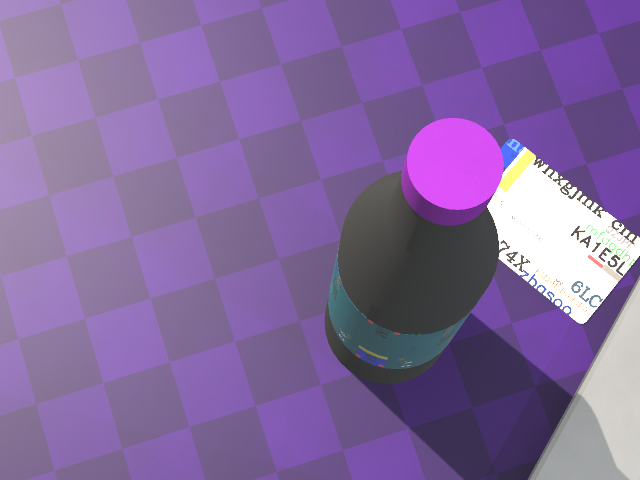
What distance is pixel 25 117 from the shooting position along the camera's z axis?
0.643 meters

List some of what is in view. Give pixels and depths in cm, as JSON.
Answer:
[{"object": "card", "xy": [558, 235], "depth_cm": 63.7}]

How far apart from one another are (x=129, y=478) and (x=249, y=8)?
0.798ft

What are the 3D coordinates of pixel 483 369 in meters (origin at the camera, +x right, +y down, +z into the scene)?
(0.078, 0.062, 0.619)

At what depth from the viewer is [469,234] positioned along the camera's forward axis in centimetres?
43.5

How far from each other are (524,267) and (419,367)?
0.084 metres

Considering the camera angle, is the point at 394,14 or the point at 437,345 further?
the point at 394,14

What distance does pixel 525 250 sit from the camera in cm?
63.5

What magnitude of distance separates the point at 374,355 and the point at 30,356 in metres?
0.168

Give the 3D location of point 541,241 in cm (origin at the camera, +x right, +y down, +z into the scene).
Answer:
(10.8, 0.1, 63.6)

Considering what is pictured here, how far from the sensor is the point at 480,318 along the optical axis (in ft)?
2.051

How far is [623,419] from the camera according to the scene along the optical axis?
603mm

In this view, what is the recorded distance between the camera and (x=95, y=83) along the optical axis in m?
0.650

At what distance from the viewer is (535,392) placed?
617 mm

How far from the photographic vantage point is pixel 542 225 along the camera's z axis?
63.8cm

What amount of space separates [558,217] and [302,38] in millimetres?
157

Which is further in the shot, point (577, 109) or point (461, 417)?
point (577, 109)
